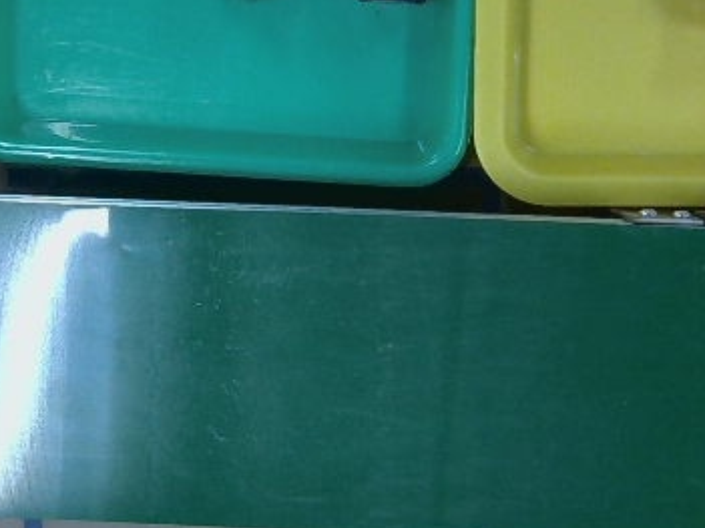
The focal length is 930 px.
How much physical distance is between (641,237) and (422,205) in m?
0.116

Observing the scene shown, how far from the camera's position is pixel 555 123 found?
1.528ft

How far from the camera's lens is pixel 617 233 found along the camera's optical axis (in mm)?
406

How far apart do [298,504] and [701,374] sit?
0.630 ft

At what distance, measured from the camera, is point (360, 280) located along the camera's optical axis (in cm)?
41.6

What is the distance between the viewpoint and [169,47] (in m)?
0.471

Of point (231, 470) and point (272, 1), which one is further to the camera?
point (272, 1)

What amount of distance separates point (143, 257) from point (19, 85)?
126mm

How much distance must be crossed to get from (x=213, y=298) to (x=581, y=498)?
190mm

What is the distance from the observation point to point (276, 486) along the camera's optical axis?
0.433m

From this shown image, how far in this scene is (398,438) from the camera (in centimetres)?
42.6

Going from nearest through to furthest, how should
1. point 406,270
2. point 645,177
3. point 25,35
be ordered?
point 406,270 < point 645,177 < point 25,35

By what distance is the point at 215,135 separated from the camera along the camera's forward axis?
18.53 inches

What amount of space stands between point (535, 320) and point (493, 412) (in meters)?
0.046

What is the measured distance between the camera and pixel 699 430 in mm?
419

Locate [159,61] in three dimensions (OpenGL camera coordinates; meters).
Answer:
(-0.097, 0.102, -0.472)

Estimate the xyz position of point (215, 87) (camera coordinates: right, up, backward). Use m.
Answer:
(-0.069, 0.089, -0.473)

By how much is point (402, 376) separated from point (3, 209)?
19.2 centimetres

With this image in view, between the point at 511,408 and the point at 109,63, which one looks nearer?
the point at 511,408

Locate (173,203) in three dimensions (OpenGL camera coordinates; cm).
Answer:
(-7.9, 2.7, -41.8)

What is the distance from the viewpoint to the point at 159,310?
1.390ft

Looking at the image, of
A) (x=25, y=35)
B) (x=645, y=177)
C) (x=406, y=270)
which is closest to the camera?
(x=406, y=270)
